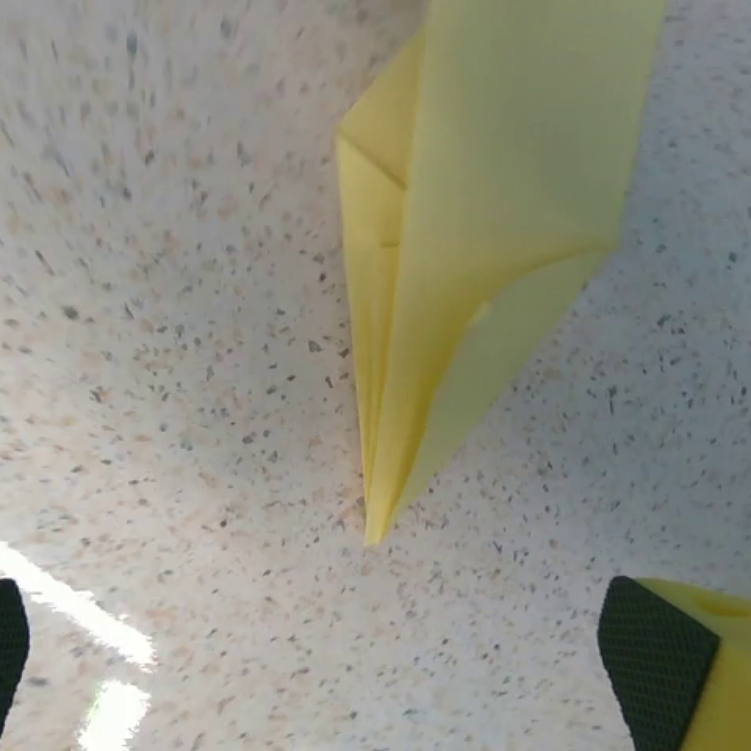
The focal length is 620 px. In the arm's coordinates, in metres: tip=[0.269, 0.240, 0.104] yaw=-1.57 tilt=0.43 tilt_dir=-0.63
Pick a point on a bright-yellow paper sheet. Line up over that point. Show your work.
Bright-yellow paper sheet: pixel (487, 149)
Spot straight below the gripper: (228, 460)
Gap right in the image ≈ 0.076 m
Gap up in the image ≈ 0.091 m
Image right, in the arm's axes = (cos(yaw), sin(yaw)) = (cos(-1.57), sin(-1.57)) = (0.001, -1.000)
Image up, in the arm's axes = (-sin(yaw), cos(yaw)) = (1.000, 0.001)
Move = gap right * image right + gap up * image up = 0.076 * (0.001, -1.000) + 0.091 * (1.000, 0.001) = (0.091, -0.076) m
New position = tip + move = (0.269, 0.240) + (0.091, -0.076) = (0.360, 0.164) m
Length of the move = sqrt(0.091^2 + (-0.076)^2) = 0.119 m
Lined up before the move (within 0.02 m)? 0.119 >= 0.02, so no
